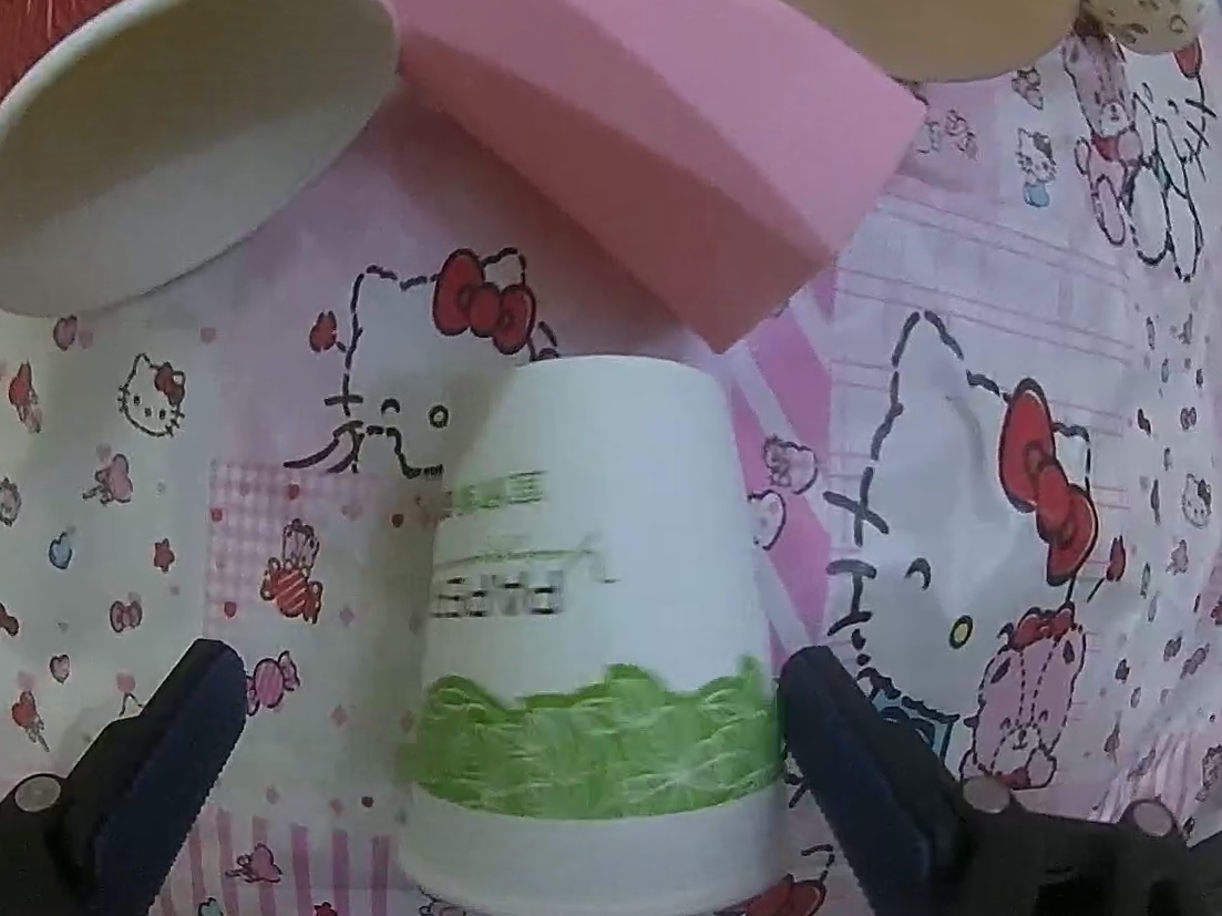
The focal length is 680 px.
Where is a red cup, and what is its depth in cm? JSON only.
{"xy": [151, 63], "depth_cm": 7.6}
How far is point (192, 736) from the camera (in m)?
0.089
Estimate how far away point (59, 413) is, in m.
0.138
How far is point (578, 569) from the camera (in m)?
0.101
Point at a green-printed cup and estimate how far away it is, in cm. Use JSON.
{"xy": [594, 758], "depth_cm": 9.0}
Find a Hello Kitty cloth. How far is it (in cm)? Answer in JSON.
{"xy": [1061, 453], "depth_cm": 15.2}
